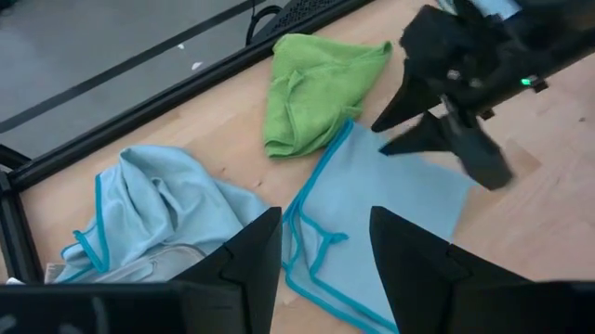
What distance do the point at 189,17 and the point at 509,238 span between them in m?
1.895

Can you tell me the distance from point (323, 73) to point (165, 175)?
23.4 cm

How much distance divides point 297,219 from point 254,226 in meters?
0.266

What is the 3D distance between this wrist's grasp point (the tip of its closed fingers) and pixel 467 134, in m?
0.168

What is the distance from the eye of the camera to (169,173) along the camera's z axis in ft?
1.132

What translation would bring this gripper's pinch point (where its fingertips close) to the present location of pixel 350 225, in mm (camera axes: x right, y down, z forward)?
(48, 45, 235)

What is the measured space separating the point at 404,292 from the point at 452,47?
0.609ft

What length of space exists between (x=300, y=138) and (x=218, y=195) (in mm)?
115

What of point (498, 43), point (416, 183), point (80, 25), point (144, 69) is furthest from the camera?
point (80, 25)

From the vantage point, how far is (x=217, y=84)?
0.434m

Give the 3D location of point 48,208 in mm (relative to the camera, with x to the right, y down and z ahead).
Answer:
(-310, 48, 367)

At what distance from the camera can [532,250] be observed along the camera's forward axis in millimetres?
327

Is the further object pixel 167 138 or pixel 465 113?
pixel 167 138

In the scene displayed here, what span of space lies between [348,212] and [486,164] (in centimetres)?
17.2

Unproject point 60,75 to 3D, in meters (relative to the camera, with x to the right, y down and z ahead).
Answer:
(-1.277, -0.504, 1.590)

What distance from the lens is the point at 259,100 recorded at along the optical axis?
1.384 feet

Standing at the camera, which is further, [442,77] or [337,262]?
[337,262]

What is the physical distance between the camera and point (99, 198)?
33.0 centimetres

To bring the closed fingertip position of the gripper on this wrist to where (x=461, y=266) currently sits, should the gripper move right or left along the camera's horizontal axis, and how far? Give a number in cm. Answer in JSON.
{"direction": "right", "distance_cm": 2.4}

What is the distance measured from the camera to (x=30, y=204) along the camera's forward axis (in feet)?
1.217

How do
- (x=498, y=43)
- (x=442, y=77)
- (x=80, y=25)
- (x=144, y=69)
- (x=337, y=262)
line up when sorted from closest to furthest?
(x=498, y=43), (x=442, y=77), (x=337, y=262), (x=144, y=69), (x=80, y=25)

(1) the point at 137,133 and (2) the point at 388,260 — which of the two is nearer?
(2) the point at 388,260

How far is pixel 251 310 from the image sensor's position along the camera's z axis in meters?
0.064

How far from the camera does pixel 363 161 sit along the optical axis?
1.239 feet

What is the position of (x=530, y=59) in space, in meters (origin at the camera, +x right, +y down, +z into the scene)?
(0.158, -0.075, 0.203)

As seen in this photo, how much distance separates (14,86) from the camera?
1.572 meters

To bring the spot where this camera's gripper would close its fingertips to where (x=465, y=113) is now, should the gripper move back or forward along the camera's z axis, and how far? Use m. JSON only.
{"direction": "forward", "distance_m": 0.128}
